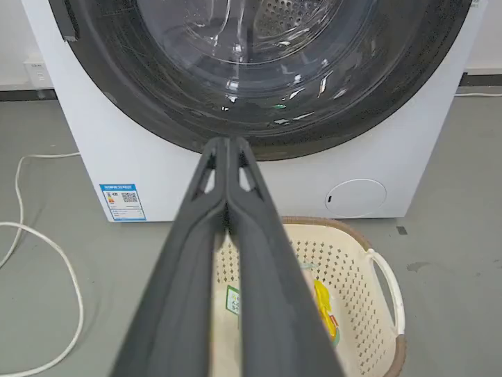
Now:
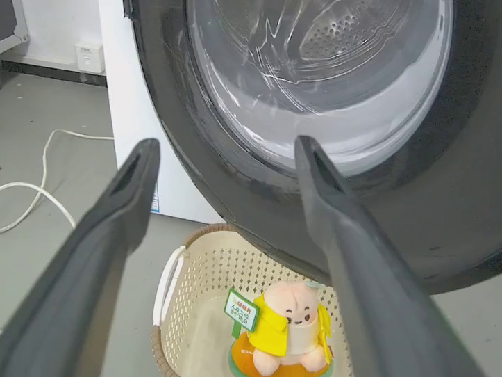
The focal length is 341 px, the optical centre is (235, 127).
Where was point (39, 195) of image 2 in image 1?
[19, 230]
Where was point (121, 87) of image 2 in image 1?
[76, 109]
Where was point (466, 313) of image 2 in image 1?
[455, 253]
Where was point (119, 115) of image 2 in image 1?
[81, 136]
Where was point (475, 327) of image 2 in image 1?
[465, 265]
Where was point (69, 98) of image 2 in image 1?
[30, 120]
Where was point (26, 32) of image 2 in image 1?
out of view
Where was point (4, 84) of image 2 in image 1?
out of view
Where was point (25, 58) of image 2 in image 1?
out of view
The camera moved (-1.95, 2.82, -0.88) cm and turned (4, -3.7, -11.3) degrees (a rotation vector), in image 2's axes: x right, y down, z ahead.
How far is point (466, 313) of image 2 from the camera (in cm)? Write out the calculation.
In image 1: (455, 253)
Lens distortion: too large to triangulate
Estimated depth ≈ 60.0 cm
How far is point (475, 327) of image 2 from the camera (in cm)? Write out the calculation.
In image 1: (465, 265)
Lens distortion: too large to triangulate
Estimated depth ≈ 57.7 cm
